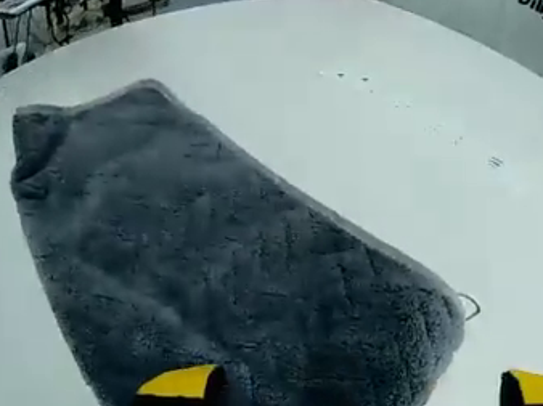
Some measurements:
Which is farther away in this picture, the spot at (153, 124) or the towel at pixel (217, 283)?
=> The spot at (153, 124) is deeper.
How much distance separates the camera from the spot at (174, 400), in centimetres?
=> The camera is 8.5 centimetres from the spot at (174, 400).
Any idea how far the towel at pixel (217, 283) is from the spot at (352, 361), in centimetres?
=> 7.8 centimetres
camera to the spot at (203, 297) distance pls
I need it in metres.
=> Around 0.167 metres.
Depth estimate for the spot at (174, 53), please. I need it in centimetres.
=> Close to 47.5 centimetres.
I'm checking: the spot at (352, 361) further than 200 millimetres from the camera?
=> No
